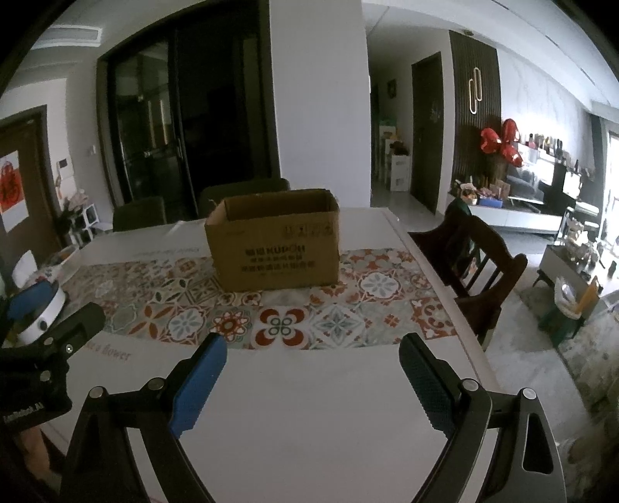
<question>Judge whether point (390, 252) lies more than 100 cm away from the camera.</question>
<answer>no</answer>
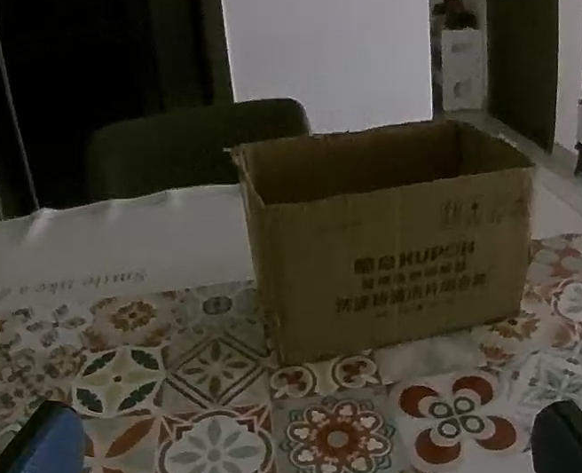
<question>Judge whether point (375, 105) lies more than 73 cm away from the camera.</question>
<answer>yes</answer>
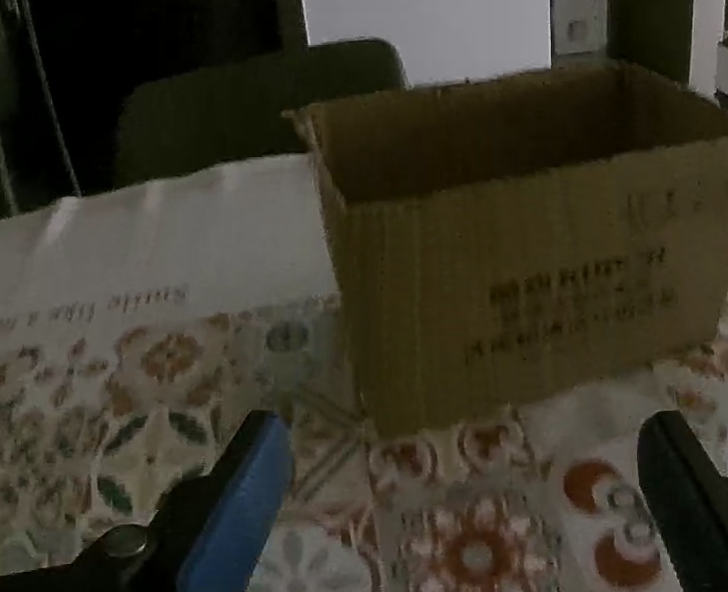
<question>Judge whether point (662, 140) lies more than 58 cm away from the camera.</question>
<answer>no</answer>
